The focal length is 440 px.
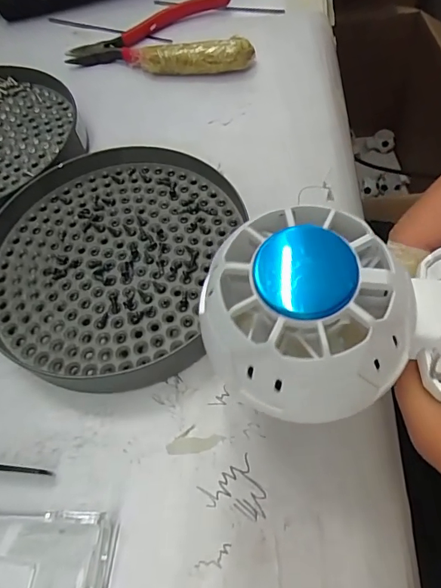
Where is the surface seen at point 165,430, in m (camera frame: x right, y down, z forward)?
(-0.020, 0.049, 0.170)

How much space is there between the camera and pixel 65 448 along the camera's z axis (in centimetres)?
17.2

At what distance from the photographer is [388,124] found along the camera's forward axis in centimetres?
118.5

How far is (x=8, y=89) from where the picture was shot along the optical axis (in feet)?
0.846

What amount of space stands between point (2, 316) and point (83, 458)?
0.219 ft

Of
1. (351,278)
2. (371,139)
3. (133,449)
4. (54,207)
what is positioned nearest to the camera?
(351,278)

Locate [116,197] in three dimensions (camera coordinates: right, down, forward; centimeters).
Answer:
(-5.0, -4.8, 21.2)

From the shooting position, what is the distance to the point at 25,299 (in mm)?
191

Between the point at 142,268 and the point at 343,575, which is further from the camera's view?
the point at 142,268

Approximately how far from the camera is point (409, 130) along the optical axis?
1.209m

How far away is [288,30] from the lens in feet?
0.933

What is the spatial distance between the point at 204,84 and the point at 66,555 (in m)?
0.244

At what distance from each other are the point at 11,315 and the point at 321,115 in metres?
0.187

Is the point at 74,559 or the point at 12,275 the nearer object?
the point at 74,559

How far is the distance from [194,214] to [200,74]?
0.393 ft

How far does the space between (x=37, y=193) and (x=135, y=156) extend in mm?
50

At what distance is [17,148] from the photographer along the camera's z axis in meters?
0.236

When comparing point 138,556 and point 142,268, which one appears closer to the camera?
point 138,556

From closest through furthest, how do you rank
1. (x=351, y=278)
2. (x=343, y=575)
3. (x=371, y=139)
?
(x=351, y=278) → (x=343, y=575) → (x=371, y=139)

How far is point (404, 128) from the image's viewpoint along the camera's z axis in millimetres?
1201

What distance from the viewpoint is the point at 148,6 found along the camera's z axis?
325mm

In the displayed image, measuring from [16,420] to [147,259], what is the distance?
0.255ft

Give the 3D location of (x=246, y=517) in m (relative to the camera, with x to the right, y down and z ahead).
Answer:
(0.009, 0.072, 0.153)
